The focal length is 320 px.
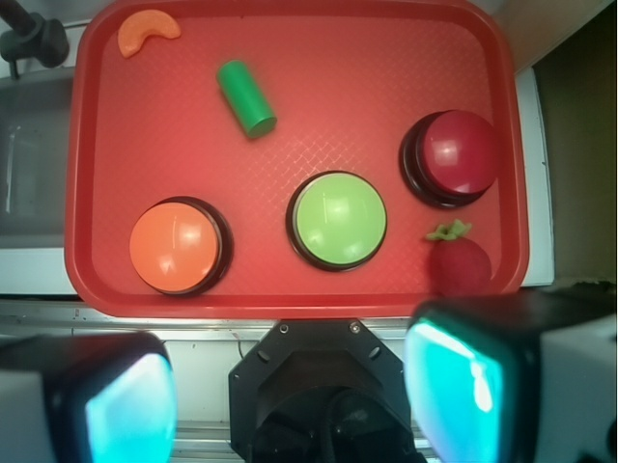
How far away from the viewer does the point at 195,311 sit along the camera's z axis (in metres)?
0.265

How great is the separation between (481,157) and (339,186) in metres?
0.123

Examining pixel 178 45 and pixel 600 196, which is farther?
pixel 178 45

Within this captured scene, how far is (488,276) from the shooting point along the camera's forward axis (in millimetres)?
259

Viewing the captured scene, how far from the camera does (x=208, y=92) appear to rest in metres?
0.293

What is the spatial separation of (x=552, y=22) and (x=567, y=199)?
0.156m

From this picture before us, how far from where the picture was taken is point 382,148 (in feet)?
0.955

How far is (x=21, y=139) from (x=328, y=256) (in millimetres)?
319

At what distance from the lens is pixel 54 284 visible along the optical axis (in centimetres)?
28.2

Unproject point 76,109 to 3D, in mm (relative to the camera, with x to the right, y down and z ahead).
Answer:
(-200, -117, 279)

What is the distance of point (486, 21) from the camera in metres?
0.288

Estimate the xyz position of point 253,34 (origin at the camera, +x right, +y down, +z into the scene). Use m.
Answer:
(-0.039, -0.195, 0.298)

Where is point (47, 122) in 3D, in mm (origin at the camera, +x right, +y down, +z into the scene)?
(-240, -112, 292)

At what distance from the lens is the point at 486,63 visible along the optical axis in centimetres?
29.8

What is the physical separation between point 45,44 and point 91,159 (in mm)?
123

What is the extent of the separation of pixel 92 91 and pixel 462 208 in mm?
364

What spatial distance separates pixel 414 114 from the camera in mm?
295

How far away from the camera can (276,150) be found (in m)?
0.289

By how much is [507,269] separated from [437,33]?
9.40 inches

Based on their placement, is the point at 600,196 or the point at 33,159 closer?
the point at 600,196
